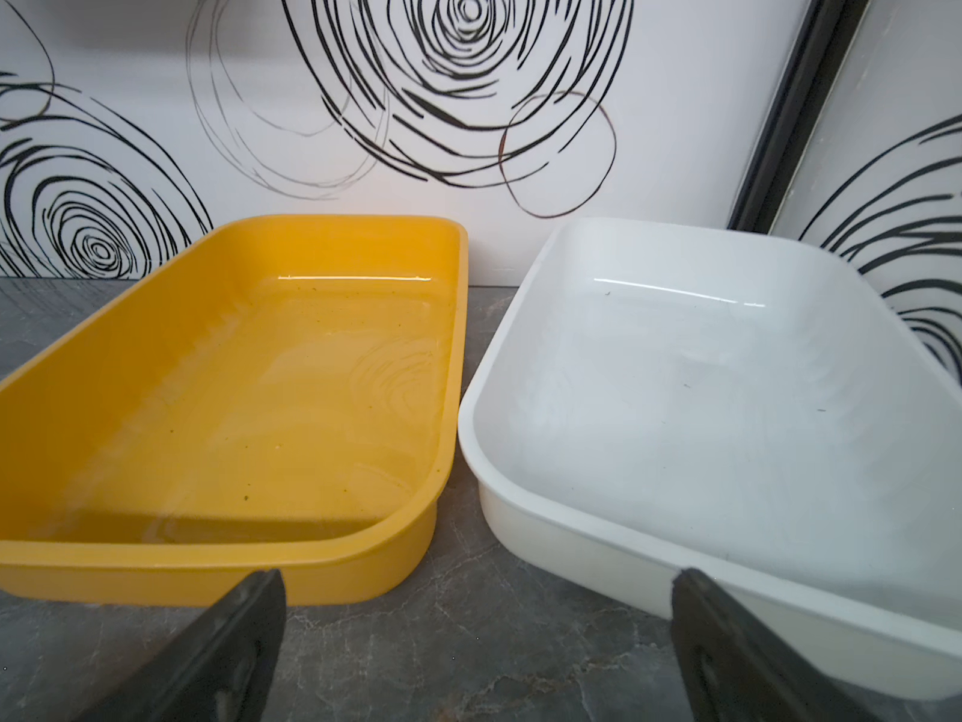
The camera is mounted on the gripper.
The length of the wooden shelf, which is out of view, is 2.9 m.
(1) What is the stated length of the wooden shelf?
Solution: 2.9 m.
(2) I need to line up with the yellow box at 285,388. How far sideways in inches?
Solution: 6.1 left
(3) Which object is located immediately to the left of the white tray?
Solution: The yellow tray.
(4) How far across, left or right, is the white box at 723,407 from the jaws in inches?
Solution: 7.5 right
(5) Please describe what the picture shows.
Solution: Two empty trays, one yellow and one white, sit side by side on a dark grey marbled surface in front of a white wall decorated with black swirling circles, with the tips of two dark gripper fingers visible at the bottom.
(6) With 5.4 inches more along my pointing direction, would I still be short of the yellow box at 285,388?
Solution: yes
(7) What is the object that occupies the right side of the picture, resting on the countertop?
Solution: It is an empty white tray with rounded corners.
